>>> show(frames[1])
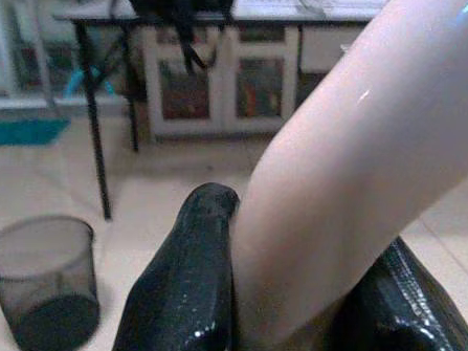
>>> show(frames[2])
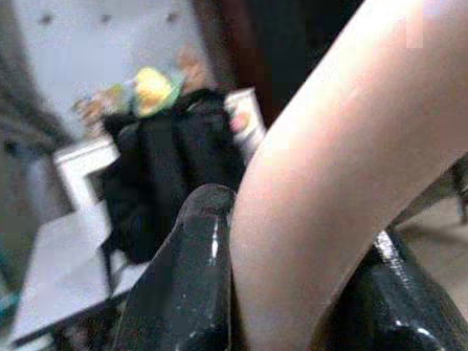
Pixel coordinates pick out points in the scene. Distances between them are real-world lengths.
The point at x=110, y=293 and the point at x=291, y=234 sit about 63 centimetres from each other.
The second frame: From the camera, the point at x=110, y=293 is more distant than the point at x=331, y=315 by 58 centimetres.
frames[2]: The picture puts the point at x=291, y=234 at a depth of 6 centimetres.
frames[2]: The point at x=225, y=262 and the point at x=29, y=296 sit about 78 centimetres from each other.
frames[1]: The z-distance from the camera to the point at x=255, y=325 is 7 centimetres.
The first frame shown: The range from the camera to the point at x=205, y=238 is 6 centimetres.
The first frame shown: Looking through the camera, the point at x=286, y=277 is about 6 centimetres away.
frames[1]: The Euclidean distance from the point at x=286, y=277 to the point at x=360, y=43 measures 4 centimetres.
